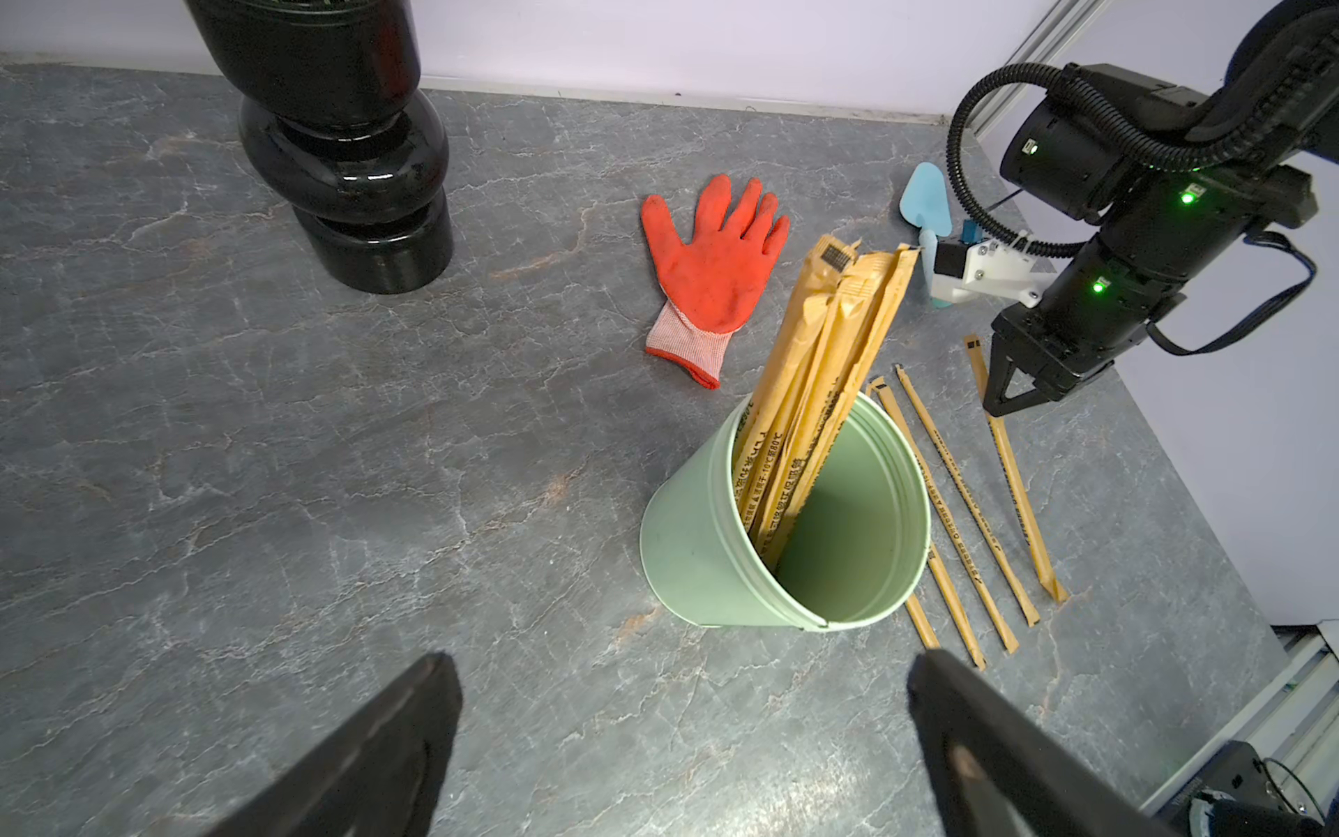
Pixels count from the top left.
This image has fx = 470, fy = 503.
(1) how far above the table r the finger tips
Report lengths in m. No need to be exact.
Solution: Approximately 0.23 meters
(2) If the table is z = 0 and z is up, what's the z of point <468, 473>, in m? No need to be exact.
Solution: Approximately 0.00 meters
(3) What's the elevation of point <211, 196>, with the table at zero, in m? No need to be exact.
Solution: Approximately 0.00 meters
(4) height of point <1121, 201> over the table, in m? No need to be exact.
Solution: Approximately 0.21 meters
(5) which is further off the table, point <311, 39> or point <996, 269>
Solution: Point <311, 39>
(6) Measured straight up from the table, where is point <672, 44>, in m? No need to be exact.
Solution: Approximately 0.03 meters
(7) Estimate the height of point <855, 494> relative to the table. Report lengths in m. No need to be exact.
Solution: Approximately 0.14 meters
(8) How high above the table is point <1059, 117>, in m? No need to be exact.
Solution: Approximately 0.22 meters
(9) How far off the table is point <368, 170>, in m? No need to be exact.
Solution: Approximately 0.10 meters
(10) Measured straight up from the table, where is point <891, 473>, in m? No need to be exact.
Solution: Approximately 0.16 meters
